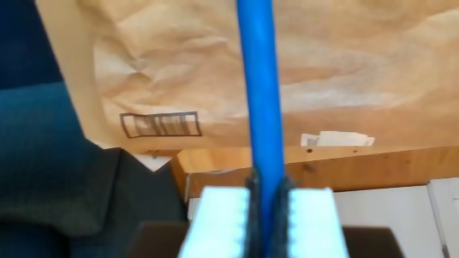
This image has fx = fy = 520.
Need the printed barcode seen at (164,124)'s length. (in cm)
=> Judging from the image, the printed barcode seen at (164,124) is about 7.5 centimeters long.
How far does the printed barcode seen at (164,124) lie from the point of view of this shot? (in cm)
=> The distance between the lens and the printed barcode seen at (164,124) is 51.1 centimeters.
